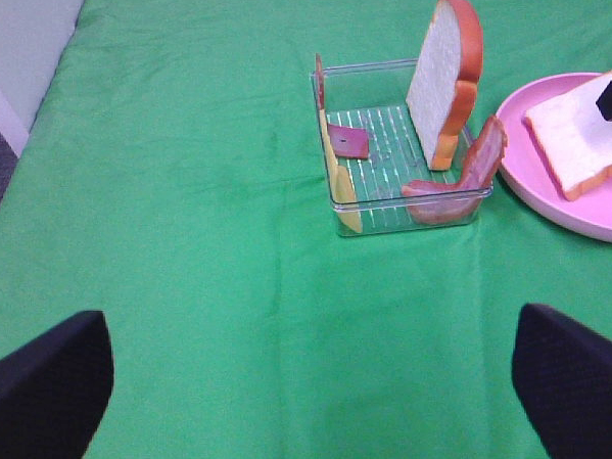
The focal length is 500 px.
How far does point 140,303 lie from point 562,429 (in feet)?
1.20

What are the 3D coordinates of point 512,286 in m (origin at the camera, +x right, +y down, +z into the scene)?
(0.165, 0.046, 0.407)

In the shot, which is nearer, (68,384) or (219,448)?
(68,384)

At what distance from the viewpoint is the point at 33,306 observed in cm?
42.1

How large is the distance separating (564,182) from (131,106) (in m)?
0.46

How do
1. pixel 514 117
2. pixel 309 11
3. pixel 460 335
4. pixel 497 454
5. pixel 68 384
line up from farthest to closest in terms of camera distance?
pixel 309 11
pixel 514 117
pixel 460 335
pixel 497 454
pixel 68 384

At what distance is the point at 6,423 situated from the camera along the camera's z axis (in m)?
0.08

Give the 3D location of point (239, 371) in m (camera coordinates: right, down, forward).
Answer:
(-0.049, 0.104, 0.378)

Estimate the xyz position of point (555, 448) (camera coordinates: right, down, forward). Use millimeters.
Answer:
(52, 45, 107)

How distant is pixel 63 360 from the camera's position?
100 millimetres

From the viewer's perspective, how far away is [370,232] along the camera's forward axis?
0.44 meters

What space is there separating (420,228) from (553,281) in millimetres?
112

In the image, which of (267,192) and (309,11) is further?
(309,11)

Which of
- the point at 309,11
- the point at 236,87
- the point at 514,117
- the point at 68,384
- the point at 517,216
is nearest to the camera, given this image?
the point at 68,384

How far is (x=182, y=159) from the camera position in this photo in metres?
0.52

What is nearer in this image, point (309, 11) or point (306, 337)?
point (306, 337)

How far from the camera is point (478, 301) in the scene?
0.40 meters

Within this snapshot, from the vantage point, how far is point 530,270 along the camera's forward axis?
41.5cm

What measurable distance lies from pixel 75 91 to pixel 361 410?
19.12 inches

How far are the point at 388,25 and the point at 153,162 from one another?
356 mm

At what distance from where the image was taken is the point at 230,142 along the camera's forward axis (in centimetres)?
52.8

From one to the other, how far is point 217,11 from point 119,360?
0.50 m

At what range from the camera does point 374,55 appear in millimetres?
610
